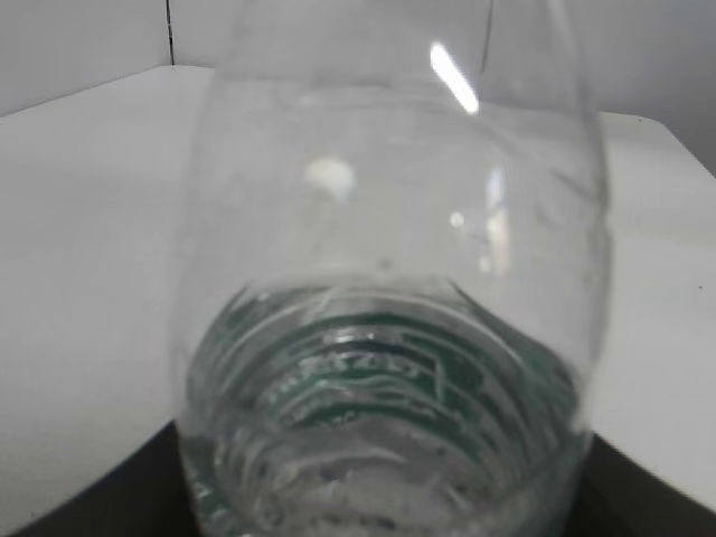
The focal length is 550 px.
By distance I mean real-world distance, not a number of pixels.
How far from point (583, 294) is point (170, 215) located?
247mm

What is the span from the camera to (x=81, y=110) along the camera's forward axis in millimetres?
499

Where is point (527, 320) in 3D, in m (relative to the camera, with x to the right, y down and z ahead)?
(0.087, 0.036, 0.284)

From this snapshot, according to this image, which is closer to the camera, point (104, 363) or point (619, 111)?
point (104, 363)

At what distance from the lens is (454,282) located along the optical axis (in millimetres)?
310

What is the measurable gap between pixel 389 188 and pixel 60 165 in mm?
233

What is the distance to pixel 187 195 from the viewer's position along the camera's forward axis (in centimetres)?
36.6

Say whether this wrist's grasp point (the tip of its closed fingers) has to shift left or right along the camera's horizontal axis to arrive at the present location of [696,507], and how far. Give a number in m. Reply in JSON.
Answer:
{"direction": "right", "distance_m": 0.041}

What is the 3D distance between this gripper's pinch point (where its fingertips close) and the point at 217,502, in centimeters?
3.6

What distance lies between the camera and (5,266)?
0.907ft

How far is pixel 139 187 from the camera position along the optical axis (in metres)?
0.37

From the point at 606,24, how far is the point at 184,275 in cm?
50.2

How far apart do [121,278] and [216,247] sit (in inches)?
2.33

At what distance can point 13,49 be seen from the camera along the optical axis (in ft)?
1.57

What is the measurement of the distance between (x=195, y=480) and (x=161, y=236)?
246mm

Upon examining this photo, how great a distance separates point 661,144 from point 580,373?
34.9cm

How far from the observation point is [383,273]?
0.31 meters

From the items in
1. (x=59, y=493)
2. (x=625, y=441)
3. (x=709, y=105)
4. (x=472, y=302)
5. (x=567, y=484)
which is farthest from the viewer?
(x=709, y=105)

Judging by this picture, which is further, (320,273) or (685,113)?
(685,113)

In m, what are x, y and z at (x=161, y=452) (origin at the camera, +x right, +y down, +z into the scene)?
(-0.030, 0.031, 0.086)

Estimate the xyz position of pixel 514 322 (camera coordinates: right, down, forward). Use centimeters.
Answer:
(8.0, 3.7, 28.2)

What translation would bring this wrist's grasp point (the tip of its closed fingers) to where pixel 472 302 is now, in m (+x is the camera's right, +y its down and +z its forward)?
(0.059, -0.007, 0.174)

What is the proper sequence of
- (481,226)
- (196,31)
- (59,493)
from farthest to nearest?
(196,31) → (481,226) → (59,493)

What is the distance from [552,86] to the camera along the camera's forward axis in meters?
0.60

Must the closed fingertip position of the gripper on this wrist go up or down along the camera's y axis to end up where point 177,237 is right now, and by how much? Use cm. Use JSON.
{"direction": "up", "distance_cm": 4.3}

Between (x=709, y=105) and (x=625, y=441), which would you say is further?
(x=709, y=105)

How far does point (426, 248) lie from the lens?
0.34m
